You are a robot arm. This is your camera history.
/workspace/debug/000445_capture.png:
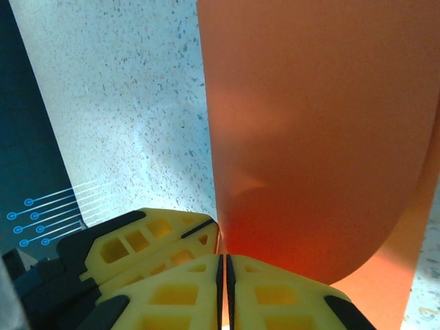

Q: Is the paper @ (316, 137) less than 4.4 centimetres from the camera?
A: no
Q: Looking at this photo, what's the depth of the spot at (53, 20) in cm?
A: 30.1
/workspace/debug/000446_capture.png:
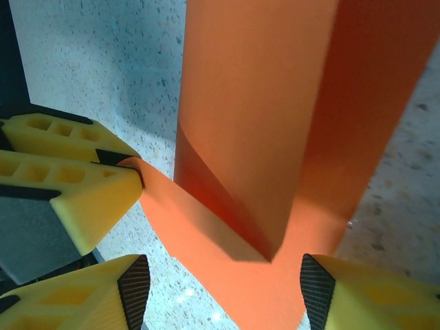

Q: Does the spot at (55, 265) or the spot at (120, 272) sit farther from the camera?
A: spot at (55, 265)
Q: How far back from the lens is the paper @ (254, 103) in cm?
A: 10.2
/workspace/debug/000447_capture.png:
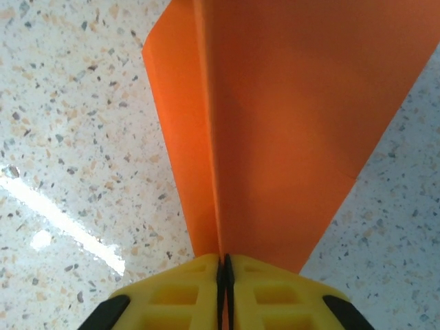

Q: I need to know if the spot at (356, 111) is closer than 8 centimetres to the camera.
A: no
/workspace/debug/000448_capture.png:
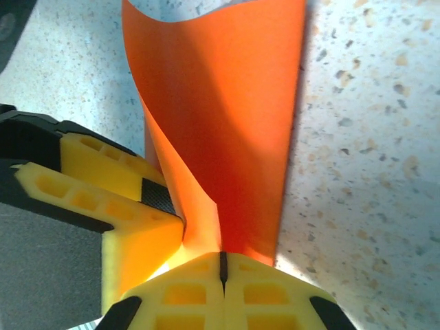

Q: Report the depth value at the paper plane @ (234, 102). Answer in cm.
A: 9.8
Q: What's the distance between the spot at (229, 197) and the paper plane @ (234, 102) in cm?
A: 3.6
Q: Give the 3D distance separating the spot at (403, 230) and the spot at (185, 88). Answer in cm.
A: 9.3
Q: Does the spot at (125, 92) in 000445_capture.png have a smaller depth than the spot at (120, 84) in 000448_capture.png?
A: no
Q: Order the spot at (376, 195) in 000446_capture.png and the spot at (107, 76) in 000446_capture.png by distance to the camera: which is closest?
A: spot at (376, 195) in 000446_capture.png
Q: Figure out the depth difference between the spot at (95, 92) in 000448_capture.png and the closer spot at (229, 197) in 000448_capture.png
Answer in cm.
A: 8.5
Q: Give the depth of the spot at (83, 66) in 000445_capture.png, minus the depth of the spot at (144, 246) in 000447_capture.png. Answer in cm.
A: 17.1
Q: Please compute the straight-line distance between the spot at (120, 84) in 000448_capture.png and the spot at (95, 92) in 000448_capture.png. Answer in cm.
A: 3.8
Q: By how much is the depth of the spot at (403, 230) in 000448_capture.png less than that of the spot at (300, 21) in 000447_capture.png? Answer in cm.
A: 3.2
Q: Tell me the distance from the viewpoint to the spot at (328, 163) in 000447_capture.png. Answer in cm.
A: 10.5
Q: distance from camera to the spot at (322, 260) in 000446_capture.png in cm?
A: 8.1
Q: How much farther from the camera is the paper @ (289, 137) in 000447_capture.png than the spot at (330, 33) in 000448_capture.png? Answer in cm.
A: 2.8
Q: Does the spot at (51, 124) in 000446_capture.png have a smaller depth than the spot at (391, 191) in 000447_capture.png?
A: no
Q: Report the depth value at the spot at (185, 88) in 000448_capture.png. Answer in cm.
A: 11.5
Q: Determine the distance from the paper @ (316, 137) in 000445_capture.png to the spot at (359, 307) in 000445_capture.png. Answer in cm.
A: 6.8
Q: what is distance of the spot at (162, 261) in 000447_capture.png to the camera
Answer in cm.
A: 10.2
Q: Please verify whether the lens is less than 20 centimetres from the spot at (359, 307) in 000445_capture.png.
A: yes
